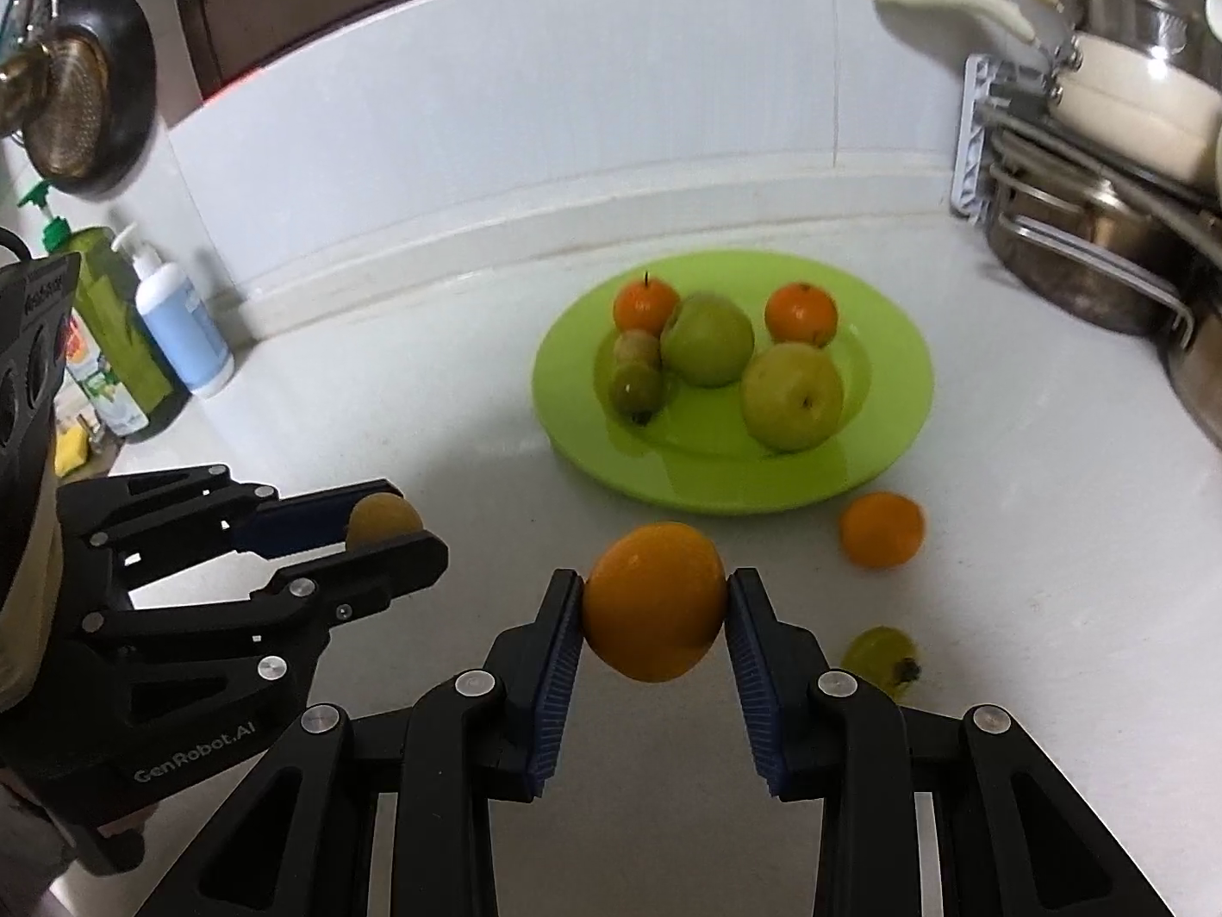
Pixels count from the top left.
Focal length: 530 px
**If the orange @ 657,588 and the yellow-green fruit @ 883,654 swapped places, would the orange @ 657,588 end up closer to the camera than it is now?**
no

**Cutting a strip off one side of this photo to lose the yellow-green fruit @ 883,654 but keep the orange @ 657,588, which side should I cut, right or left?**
right

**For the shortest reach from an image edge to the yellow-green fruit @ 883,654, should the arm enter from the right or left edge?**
right

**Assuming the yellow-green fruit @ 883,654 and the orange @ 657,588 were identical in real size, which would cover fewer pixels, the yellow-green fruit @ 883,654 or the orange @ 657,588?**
the yellow-green fruit

